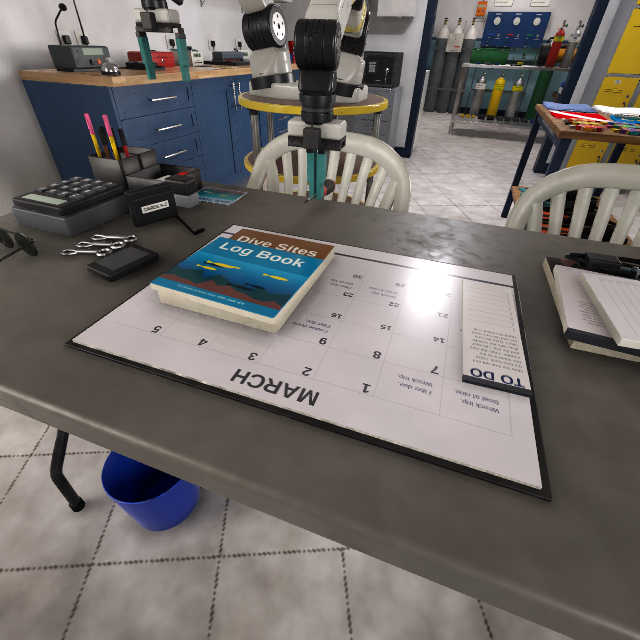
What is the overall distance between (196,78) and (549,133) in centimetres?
207.9

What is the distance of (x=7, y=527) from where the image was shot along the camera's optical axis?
96.2 cm

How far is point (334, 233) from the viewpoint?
2.485 ft

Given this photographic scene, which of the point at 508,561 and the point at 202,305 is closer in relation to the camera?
the point at 508,561

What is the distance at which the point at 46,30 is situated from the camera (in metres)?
1.908

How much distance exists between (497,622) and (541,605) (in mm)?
795

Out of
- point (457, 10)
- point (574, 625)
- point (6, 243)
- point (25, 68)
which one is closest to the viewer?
point (574, 625)

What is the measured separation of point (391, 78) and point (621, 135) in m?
2.725

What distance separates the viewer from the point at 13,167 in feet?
6.285

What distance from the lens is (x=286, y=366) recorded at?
1.407 feet

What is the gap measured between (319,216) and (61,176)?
7.025 ft

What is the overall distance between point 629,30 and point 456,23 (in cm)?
515.8

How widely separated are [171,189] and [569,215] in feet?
7.865

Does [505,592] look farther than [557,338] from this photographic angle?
No

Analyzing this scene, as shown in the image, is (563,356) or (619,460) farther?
(563,356)

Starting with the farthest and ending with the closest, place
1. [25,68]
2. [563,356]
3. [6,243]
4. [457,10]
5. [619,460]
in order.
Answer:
[457,10]
[25,68]
[6,243]
[563,356]
[619,460]

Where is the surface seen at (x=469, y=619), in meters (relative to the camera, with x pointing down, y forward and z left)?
(0.704, 0.834, -0.351)

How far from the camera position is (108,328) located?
0.476 meters

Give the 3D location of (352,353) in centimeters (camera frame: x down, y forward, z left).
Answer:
(4.2, 45.0, -4.1)

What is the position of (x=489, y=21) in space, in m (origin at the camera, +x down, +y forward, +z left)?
(-5.471, 6.508, -3.107)

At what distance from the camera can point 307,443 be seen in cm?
35.7

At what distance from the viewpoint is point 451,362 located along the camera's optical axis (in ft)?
1.451

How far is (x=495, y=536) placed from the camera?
0.963ft
